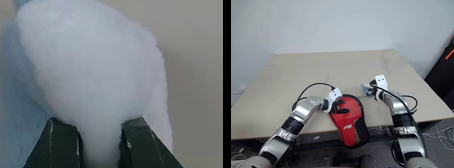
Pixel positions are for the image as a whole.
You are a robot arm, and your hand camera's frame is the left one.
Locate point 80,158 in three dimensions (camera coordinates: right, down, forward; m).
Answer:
(-0.006, 0.015, 0.069)

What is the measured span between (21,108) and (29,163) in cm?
2.9

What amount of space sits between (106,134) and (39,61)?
24 millimetres

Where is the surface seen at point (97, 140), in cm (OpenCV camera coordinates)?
(-0.3, 1.2, 7.5)

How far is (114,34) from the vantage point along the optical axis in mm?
88

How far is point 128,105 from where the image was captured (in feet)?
0.266

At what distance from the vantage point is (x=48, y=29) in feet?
0.273

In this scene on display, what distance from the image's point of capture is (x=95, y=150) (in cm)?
7.5

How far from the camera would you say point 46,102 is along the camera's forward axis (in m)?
0.082

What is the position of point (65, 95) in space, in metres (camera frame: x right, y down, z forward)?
(-0.011, 0.003, 0.078)

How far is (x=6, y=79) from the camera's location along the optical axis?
3.77 inches

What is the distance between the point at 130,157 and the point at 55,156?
0.015 metres

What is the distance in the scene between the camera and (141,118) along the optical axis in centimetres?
8.2

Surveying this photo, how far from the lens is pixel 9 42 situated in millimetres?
91

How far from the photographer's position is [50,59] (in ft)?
0.263

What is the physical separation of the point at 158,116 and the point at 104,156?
2.2cm

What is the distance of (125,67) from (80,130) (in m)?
0.020
